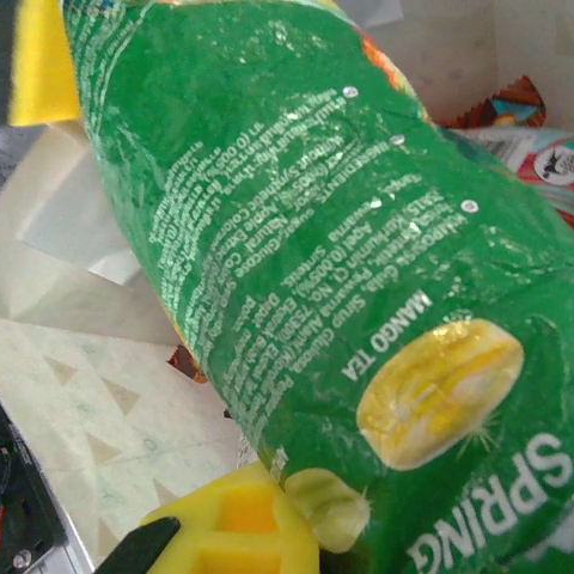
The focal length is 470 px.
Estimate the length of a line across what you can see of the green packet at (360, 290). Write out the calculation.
True size ≈ 5.3 cm
Endpoints: (239, 422), (477, 165)
Apparent size = √((477 − 239)² + (422 − 165)²) = 350 px
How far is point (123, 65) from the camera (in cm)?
8.0
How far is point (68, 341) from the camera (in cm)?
15.8
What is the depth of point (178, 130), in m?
0.07
